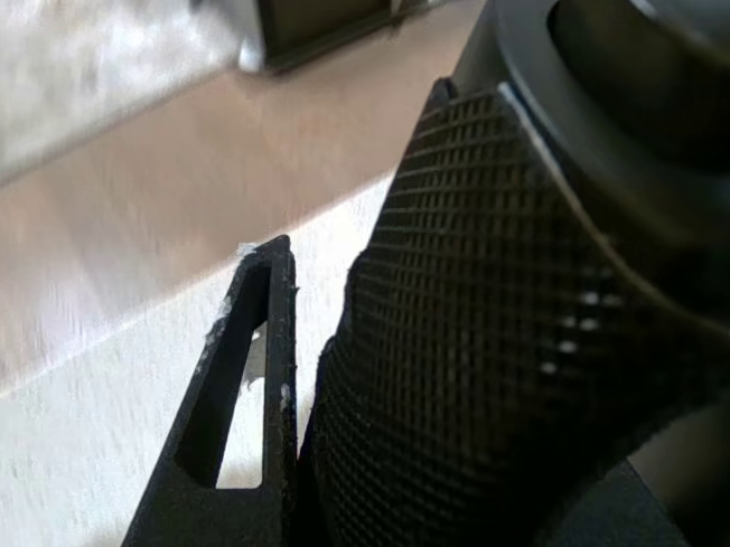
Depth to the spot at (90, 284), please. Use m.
1.524

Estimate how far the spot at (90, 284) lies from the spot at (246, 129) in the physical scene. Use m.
0.543

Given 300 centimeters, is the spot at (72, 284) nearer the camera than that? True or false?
True

